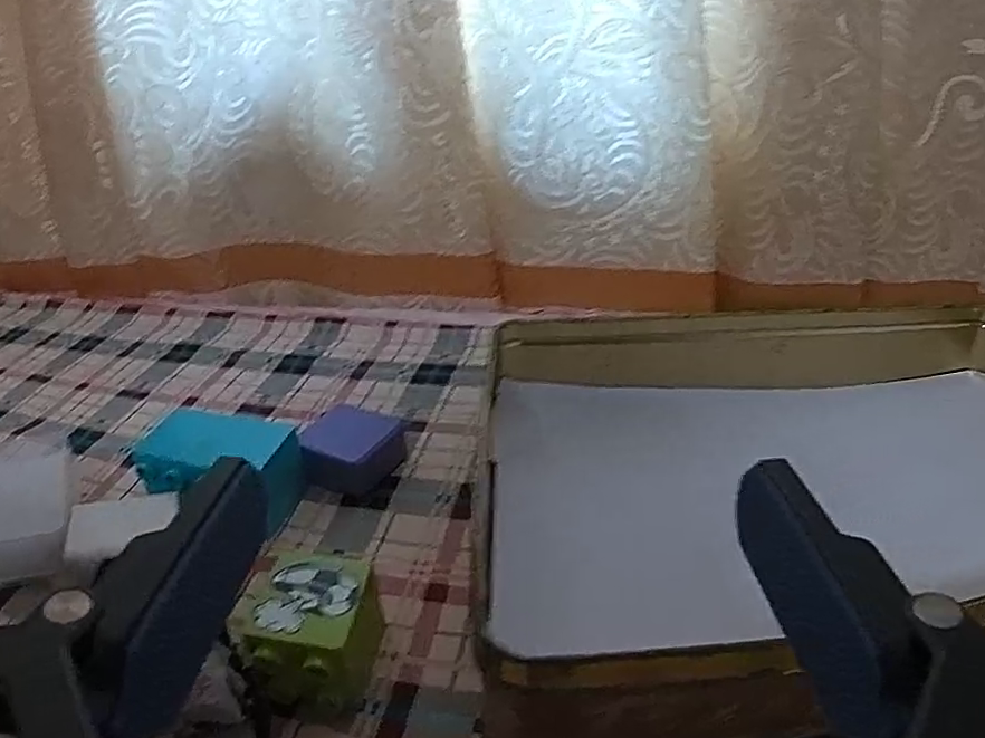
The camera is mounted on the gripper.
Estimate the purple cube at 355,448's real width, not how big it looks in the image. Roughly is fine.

approx. 5 cm

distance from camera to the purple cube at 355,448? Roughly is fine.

approx. 28 cm

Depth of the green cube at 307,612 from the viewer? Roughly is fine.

approx. 18 cm

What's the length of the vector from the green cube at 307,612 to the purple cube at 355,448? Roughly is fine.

approx. 11 cm

